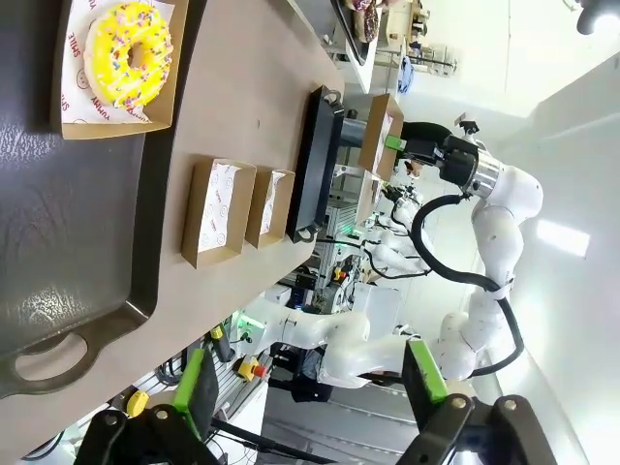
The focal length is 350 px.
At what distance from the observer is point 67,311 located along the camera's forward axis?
0.27 meters

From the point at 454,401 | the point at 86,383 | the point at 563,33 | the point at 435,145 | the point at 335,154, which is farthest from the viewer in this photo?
the point at 563,33

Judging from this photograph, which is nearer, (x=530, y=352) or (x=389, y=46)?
(x=530, y=352)

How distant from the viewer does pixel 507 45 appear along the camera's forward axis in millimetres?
3682

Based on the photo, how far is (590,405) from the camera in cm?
149.8

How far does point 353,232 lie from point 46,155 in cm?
298.8

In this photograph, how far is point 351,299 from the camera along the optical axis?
9.670 ft

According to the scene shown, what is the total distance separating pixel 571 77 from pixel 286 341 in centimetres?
463.9

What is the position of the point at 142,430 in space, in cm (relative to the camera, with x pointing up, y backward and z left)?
(-5.8, -8.5, 4.9)

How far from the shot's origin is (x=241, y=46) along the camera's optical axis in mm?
446

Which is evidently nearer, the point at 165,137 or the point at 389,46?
the point at 165,137

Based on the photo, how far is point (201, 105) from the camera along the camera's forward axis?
15.94 inches

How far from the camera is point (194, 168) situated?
0.42 meters

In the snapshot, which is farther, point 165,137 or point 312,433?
point 312,433

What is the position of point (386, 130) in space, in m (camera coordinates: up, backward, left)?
(0.184, -0.577, -0.133)

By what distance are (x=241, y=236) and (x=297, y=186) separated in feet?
0.97

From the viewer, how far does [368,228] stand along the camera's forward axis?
3.51 m

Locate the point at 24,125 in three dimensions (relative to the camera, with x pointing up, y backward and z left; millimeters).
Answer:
(82, -186, 208)

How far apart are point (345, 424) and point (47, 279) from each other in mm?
3878

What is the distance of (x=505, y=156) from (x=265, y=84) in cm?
453.8

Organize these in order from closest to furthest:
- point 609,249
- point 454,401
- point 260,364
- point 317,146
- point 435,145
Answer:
point 454,401 < point 435,145 < point 317,146 < point 260,364 < point 609,249

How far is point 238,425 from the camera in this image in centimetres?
110.3

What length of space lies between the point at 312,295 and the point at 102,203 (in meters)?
2.66
